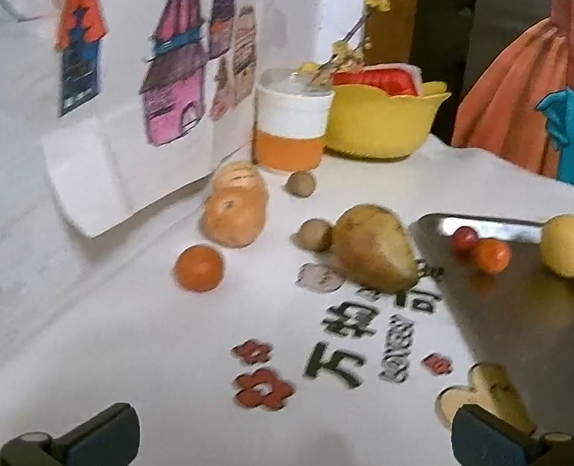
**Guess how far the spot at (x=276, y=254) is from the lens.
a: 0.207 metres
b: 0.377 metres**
b

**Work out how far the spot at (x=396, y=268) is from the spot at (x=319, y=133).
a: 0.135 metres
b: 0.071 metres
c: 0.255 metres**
c

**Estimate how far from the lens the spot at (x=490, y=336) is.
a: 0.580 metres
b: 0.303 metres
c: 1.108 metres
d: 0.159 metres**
b

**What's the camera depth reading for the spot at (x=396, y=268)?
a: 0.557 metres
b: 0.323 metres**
b

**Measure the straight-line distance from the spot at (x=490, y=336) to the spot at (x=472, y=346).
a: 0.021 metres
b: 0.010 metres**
a

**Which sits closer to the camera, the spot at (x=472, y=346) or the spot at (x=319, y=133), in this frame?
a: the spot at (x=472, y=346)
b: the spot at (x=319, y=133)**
a

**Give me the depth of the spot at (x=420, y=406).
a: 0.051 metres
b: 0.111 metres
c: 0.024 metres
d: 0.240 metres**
d

